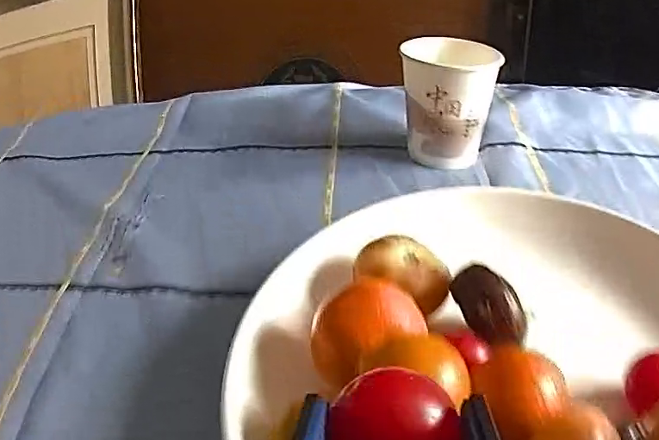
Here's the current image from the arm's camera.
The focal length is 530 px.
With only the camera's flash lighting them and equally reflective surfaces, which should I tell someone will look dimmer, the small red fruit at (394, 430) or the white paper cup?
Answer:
the white paper cup
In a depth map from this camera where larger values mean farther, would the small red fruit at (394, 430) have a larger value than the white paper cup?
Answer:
no
